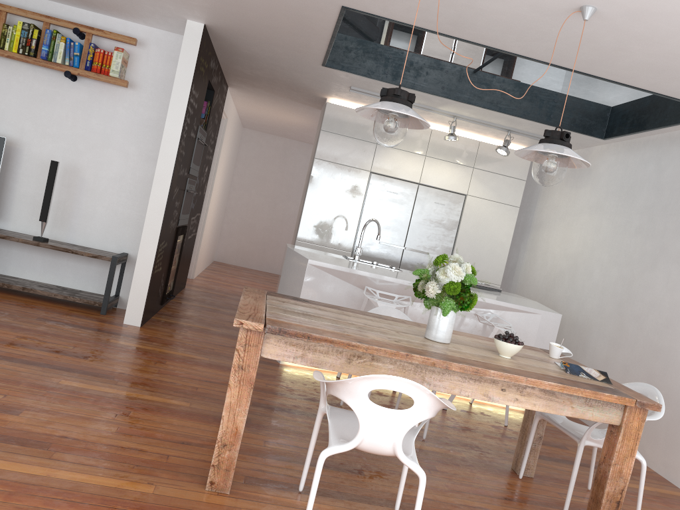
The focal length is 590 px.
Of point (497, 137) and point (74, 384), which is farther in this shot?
point (497, 137)

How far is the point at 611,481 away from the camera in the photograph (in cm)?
263

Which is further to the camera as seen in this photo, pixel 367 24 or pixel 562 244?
pixel 562 244

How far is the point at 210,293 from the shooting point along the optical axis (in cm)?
727

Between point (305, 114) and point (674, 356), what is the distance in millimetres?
5319

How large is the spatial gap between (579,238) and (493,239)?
1105 mm

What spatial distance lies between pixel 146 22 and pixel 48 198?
172cm

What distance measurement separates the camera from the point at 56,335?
161 inches

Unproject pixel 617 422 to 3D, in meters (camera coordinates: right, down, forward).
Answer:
(1.24, 0.74, 2.63)

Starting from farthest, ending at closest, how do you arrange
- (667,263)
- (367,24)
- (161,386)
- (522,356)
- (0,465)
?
(367,24), (667,263), (161,386), (522,356), (0,465)

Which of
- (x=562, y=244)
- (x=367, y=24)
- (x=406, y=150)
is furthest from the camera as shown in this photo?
(x=406, y=150)

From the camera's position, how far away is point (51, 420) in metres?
2.75

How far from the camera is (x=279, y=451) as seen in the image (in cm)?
299

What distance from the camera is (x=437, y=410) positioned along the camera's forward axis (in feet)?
7.29

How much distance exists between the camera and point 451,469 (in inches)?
129

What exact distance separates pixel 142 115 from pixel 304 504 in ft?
12.8

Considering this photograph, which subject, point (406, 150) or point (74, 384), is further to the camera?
point (406, 150)

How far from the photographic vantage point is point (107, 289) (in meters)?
4.94

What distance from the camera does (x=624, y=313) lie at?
4820 millimetres

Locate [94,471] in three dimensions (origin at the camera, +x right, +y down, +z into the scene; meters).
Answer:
(-0.99, 0.87, 2.38)

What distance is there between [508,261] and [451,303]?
4.74 m

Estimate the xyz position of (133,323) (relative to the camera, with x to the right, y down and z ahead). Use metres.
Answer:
(-1.70, 0.56, 4.83)

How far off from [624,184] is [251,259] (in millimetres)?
7147
